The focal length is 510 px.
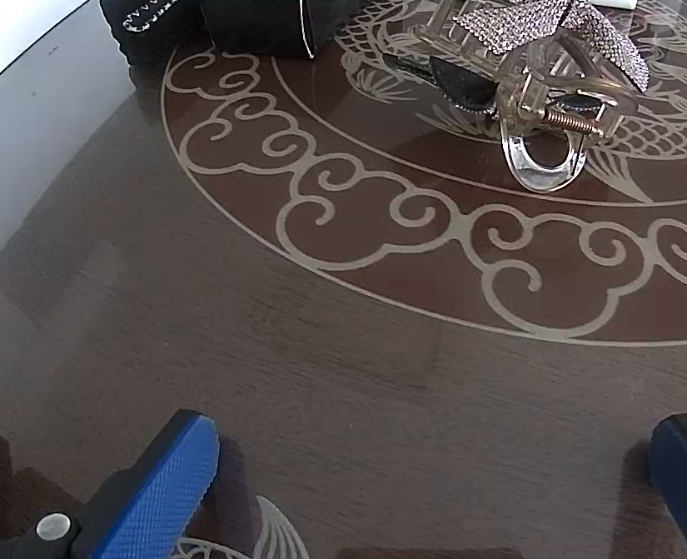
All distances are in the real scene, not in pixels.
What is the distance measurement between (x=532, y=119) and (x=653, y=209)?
5.3 centimetres

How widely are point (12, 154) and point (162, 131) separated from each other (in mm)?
94

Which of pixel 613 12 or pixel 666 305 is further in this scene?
pixel 613 12

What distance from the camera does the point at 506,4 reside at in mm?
128

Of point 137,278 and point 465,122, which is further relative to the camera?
point 465,122

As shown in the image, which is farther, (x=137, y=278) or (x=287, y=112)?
(x=287, y=112)

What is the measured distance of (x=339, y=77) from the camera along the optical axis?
205 millimetres

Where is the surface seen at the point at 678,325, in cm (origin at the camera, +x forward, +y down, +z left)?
(12.0, 1.3, -9.2)

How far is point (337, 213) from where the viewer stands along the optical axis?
0.524ft

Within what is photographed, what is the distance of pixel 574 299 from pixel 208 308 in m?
0.103

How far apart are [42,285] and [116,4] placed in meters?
0.147

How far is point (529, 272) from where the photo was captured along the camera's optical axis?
0.450 feet

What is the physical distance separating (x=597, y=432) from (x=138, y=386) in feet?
0.397

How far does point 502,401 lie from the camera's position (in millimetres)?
118

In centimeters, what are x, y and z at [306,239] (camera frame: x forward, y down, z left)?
(15.5, -1.2, 1.1)

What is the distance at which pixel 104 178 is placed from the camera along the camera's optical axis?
0.621ft

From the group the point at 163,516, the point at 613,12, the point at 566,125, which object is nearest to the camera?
the point at 163,516

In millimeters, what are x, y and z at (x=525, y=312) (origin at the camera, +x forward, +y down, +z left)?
(131, 9, -48)

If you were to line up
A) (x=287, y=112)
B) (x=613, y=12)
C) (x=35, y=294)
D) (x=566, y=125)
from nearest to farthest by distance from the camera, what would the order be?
1. (x=566, y=125)
2. (x=35, y=294)
3. (x=287, y=112)
4. (x=613, y=12)

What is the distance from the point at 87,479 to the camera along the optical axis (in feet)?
0.394

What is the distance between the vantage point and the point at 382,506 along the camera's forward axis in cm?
10.8

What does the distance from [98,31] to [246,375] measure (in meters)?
0.281

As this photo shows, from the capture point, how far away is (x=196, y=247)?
160 millimetres
